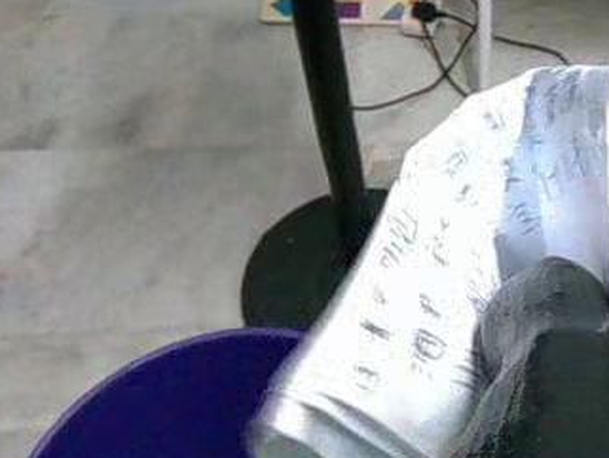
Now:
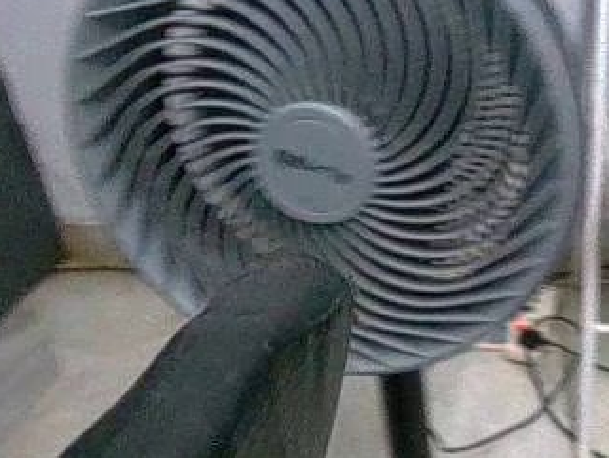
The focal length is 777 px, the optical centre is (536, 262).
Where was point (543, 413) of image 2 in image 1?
[443, 80]
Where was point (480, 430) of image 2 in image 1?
[385, 95]
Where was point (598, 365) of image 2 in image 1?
[494, 37]
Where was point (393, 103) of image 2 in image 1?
out of view
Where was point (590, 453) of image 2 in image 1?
hidden
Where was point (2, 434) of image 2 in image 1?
out of view
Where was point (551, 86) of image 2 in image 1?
out of view
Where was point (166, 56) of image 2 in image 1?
out of view
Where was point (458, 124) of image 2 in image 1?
out of view
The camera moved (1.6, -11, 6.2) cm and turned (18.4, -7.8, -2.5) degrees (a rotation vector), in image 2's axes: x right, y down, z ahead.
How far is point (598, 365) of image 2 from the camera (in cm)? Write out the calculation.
In image 1: (494, 37)
Lens distortion: small
With the camera's turn undone = (494, 37) rotated by (-18.4, 7.8, 2.5) degrees = (605, 293)
Parallax in y = 293 − 365 = -72 px
Pixels from centre = 293 − 262 = 31 px
Depth = (focal length × move down − pixels from centre × move ahead) / parallax = (777 × (-11) − 31 × 6.2) / (-72) = (-8547 − 192.2) / (-72) = -8739.2 / (-72) = 121.4 cm
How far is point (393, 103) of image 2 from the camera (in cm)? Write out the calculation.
In image 1: out of view, so can't triangulate
Estimated depth ≈ 37.0 cm
